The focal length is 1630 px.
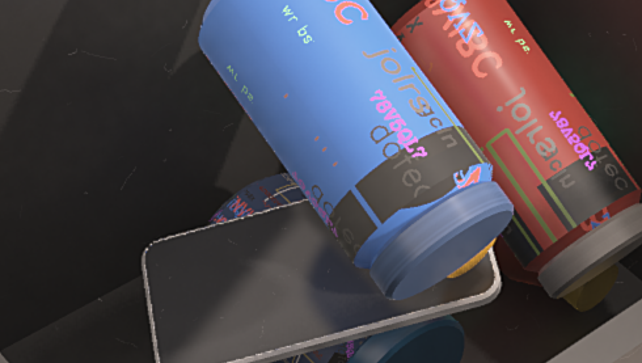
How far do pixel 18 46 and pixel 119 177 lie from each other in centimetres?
11.5

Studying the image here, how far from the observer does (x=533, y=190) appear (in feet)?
2.492

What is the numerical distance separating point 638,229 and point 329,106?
19.7 centimetres

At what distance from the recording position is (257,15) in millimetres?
648

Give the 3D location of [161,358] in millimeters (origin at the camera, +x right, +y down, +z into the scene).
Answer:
(-71, 79, 732)

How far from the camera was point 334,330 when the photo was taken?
722mm

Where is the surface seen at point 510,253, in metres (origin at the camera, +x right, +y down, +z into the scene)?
(0.097, 0.037, 0.828)

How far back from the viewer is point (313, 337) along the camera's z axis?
0.722m

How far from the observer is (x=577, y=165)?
75.9 centimetres

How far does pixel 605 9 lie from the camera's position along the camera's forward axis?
796 mm

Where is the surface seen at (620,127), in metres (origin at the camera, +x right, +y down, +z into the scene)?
(0.152, -0.027, 0.824)

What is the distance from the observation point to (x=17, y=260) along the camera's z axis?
77.4cm

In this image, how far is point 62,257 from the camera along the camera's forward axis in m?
0.795

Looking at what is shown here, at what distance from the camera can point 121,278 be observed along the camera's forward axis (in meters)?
0.837
